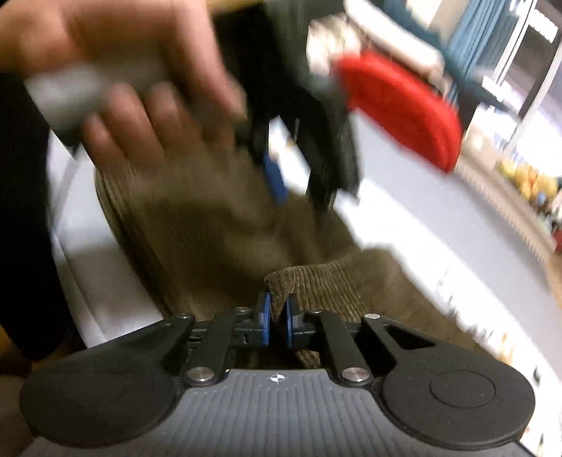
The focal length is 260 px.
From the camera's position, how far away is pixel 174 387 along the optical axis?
0.164 ft

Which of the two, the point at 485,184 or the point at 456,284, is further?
the point at 485,184

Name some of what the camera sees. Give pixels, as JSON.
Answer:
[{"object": "brown corduroy pants", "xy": [210, 225]}]

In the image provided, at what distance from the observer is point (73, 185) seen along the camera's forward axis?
0.263m

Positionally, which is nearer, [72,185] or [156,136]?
[156,136]

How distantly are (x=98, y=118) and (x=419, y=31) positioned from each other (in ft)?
3.957

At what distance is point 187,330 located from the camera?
0.261 feet

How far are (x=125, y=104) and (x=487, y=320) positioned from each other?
594mm

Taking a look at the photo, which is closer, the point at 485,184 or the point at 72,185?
the point at 72,185

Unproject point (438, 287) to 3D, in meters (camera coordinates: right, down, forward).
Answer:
(0.276, 0.087, 0.378)

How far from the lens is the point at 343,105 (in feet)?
0.427

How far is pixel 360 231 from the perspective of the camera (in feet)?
1.329

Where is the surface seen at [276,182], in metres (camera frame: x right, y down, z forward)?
(0.001, -0.052, 0.254)

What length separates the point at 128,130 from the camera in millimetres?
114

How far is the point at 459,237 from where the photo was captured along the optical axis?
1.771 ft

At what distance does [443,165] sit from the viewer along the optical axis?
0.724 m

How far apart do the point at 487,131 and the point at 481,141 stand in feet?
0.235

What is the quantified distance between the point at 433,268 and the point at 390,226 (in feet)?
0.370
